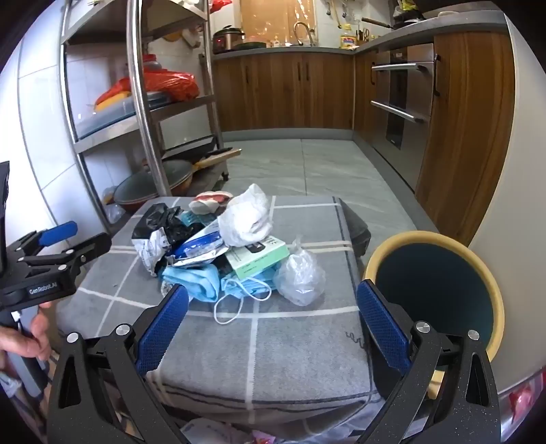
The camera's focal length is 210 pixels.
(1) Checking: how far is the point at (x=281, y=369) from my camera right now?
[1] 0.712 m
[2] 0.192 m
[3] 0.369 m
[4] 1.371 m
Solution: [2] 0.192 m
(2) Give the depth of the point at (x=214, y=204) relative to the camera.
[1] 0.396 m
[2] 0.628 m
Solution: [1] 0.396 m
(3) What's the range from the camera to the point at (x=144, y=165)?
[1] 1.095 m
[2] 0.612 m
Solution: [2] 0.612 m
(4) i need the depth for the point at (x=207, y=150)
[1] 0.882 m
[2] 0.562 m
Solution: [1] 0.882 m
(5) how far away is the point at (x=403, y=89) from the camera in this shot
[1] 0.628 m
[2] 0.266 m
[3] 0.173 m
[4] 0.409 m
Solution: [1] 0.628 m
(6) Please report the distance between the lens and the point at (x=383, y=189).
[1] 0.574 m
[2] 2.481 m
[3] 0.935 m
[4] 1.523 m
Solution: [3] 0.935 m
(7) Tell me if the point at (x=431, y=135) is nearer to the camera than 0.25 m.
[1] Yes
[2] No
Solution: [2] No
